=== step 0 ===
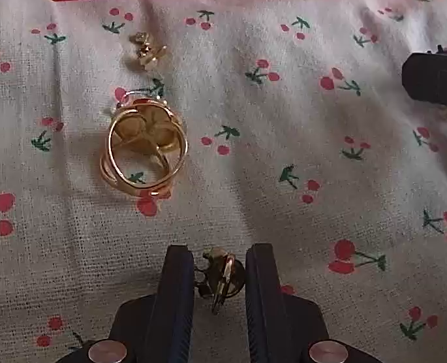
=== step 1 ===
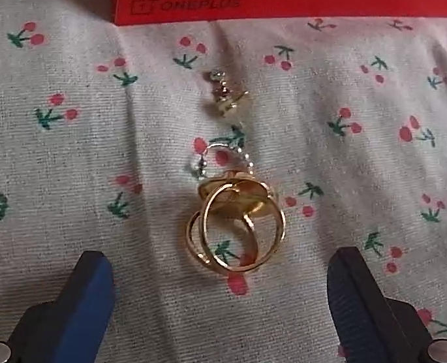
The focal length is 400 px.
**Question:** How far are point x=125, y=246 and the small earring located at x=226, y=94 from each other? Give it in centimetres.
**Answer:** 6.4 centimetres

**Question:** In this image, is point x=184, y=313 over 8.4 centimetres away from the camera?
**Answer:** yes

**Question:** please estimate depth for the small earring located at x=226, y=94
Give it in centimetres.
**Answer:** 16.3 centimetres

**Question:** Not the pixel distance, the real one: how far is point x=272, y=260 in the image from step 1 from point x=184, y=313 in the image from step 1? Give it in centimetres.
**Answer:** 3.1 centimetres

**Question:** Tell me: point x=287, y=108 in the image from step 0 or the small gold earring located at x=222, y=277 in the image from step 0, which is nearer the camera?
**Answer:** the small gold earring located at x=222, y=277 in the image from step 0

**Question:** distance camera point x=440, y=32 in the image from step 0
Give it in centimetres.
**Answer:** 21.2 centimetres

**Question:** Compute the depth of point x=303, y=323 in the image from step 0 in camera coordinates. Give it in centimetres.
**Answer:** 9.1 centimetres

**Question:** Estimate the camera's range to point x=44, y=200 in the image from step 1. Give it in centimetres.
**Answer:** 12.9 centimetres

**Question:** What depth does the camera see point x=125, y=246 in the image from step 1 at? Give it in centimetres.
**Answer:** 13.0 centimetres

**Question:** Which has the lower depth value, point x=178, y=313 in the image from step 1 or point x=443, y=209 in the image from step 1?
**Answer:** point x=178, y=313 in the image from step 1

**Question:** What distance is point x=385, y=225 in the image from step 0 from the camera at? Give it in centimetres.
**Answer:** 15.1 centimetres

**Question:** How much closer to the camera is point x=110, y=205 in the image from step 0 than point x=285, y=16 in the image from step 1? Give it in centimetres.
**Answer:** 4.8 centimetres

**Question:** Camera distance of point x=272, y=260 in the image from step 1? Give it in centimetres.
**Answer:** 14.0 centimetres

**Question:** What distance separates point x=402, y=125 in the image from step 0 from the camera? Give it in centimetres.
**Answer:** 18.0 centimetres

